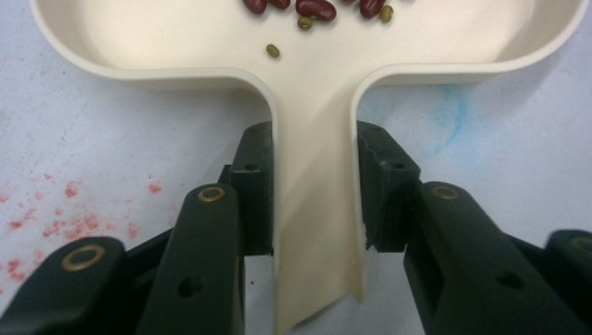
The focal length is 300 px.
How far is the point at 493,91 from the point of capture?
0.111 m

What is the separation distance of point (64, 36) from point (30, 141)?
0.168ft

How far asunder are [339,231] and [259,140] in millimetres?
40

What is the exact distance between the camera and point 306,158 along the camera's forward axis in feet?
0.330

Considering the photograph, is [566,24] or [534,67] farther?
[534,67]

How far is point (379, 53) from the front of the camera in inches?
4.07

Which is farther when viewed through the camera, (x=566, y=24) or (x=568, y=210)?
(x=568, y=210)

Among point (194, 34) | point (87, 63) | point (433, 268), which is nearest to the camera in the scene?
point (433, 268)

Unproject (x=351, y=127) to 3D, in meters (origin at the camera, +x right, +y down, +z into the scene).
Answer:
(0.017, -0.012, 0.091)

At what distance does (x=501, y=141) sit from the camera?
11.0cm

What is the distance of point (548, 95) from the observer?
11.0 centimetres

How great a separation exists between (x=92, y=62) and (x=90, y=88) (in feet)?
0.116

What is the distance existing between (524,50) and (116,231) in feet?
0.507

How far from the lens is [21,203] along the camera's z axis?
0.117 meters

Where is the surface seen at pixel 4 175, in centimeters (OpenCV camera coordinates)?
(-11.4, 0.3, 11.8)

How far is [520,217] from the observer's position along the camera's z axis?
0.359ft

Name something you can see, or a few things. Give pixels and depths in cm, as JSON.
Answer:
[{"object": "dustpan handle", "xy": [314, 210], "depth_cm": 9.9}]

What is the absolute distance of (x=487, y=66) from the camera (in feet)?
0.277
